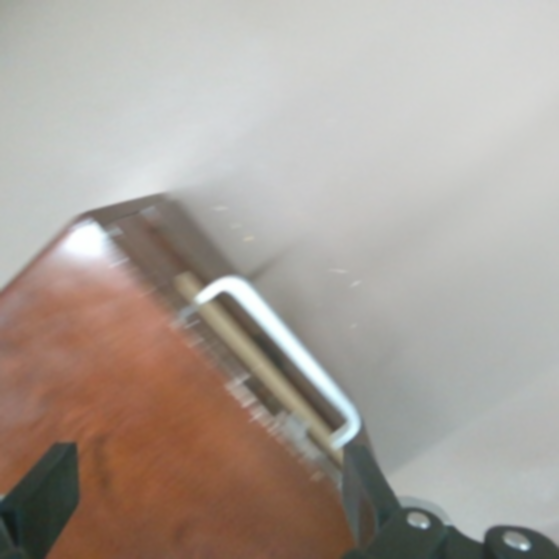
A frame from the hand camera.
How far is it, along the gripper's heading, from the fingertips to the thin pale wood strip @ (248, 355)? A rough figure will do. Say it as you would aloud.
Seventeen centimetres.

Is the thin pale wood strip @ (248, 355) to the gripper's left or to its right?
Right.

